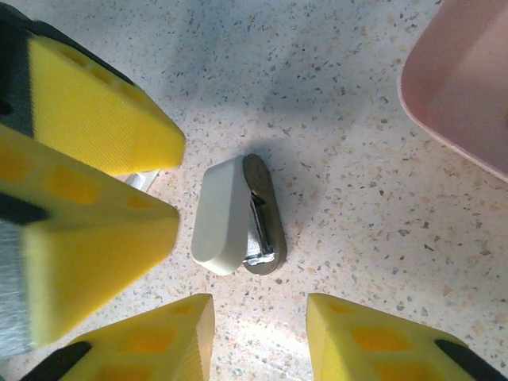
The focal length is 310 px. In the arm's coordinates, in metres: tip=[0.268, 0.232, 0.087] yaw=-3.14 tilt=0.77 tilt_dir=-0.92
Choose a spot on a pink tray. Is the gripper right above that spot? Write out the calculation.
Pink tray: at (454, 79)
Going straight down, the gripper lands at: (335, 277)
Error right in the picture ≈ 0.058 m
Error up in the picture ≈ 0.090 m
Picture right, in the arm's axes = (cos(yaw), sin(yaw)) = (cos(-3.14), sin(-3.14)) = (-1.000, -0.002)
Picture up, in the arm's axes = (-sin(yaw), cos(yaw)) = (0.002, -1.000)
Move = error right · picture right + error up · picture up = 0.058 · (-1.000, -0.002) + 0.090 · (0.002, -1.000) = (-0.058, -0.090) m
New position = tip + move = (0.268, 0.232) + (-0.058, -0.090) = (0.210, 0.142) m
Length of the move = √((-0.058)² + (-0.090)²) = 0.107 m
Lined up (within 0.02 m)? 0.107 ≥ 0.02, so no
